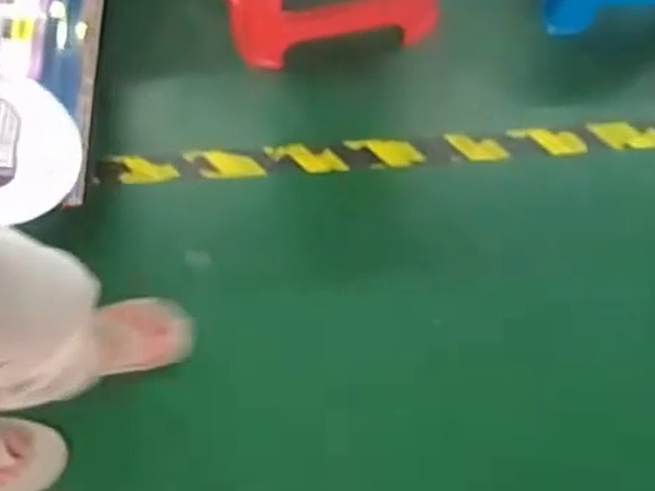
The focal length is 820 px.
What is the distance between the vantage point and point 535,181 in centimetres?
139.2

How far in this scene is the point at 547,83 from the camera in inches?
55.33

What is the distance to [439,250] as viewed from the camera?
1425mm

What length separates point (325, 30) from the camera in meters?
1.29

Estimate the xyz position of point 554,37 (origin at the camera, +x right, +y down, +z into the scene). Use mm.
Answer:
(401, -368, 1422)

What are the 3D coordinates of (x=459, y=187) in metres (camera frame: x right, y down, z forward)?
(0.228, -0.103, 1.420)

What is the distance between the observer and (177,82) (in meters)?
1.45

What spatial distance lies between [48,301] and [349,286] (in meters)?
0.73

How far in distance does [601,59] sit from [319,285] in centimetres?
63.0

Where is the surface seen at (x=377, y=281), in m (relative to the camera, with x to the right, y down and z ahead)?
(0.085, 0.058, 1.439)

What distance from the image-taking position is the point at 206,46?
143.7 cm

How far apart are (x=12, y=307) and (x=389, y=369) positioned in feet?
2.53

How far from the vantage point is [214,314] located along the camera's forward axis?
148.2cm

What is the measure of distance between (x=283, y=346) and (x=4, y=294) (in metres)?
0.77

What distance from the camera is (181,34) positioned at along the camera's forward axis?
1.44 metres

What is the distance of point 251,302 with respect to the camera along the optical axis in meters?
1.49
